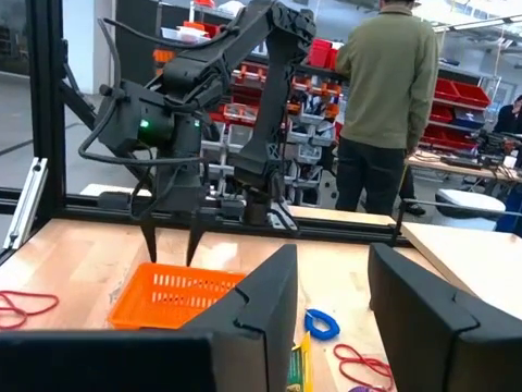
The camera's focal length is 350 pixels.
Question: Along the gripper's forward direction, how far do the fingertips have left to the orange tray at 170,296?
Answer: Projected onto the approach axis, the distance from the fingertips to the orange tray at 170,296 comes to 0.279 metres.

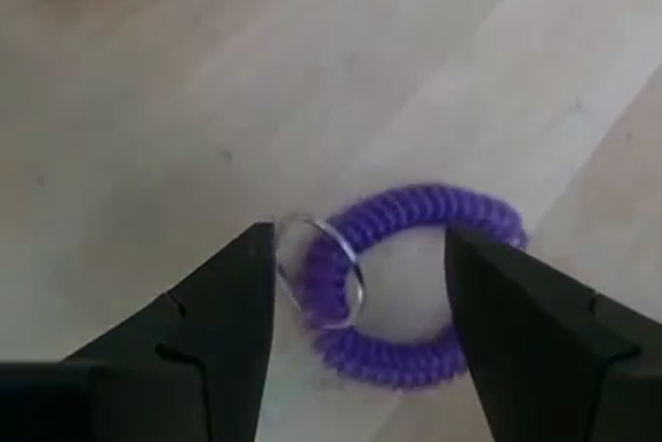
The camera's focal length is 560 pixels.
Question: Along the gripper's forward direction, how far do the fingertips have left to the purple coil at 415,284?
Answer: Projected onto the approach axis, the distance from the fingertips to the purple coil at 415,284 comes to 0.014 metres.

